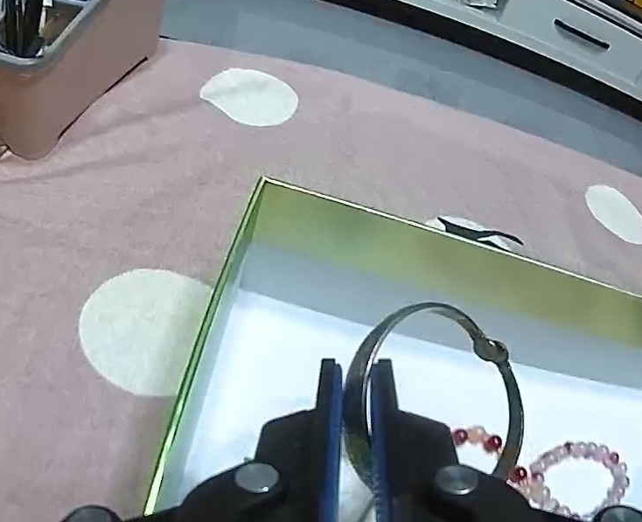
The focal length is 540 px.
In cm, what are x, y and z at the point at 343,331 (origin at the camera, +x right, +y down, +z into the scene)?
(1.1, 3.4, 26.0)

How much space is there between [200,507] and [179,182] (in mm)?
251

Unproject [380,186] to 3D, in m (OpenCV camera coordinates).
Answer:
(0.039, -0.049, 0.351)

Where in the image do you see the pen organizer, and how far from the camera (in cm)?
(65, 68), 26.6 cm

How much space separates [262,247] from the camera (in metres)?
0.236

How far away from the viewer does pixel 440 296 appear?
0.801ft

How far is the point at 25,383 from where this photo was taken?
0.200 meters

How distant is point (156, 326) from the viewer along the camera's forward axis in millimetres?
238

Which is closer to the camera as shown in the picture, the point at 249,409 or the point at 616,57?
the point at 249,409

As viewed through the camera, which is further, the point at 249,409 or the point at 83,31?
the point at 83,31

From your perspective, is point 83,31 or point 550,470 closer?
point 550,470

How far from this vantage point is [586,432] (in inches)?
10.06

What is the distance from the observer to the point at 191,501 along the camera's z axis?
75mm

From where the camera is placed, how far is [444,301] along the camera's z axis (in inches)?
9.68

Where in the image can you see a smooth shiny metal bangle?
[445, 374]

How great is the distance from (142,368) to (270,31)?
1377 mm

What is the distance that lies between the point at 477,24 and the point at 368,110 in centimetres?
146.3

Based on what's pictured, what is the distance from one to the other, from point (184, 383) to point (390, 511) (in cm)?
8.8

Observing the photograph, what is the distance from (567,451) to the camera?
0.243 m
